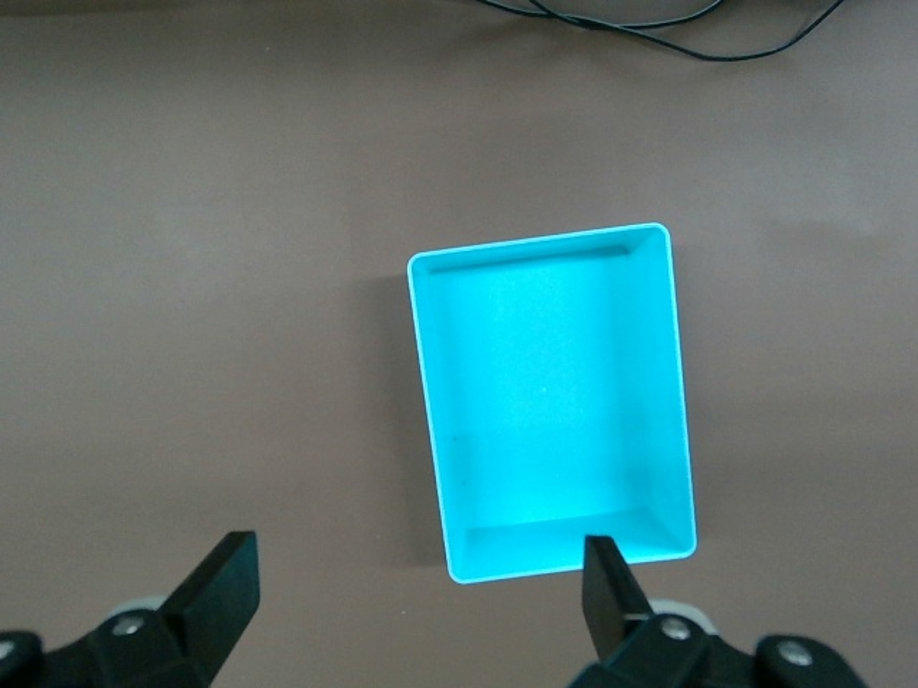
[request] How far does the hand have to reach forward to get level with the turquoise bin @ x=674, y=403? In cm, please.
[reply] About 35.0 cm
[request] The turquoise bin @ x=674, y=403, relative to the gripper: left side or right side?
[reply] Right
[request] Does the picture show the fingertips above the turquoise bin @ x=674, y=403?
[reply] No
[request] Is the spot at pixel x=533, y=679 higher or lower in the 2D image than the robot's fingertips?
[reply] Lower
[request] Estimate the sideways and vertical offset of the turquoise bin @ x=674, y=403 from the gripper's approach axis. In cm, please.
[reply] 21.3 cm right, 3.5 cm down
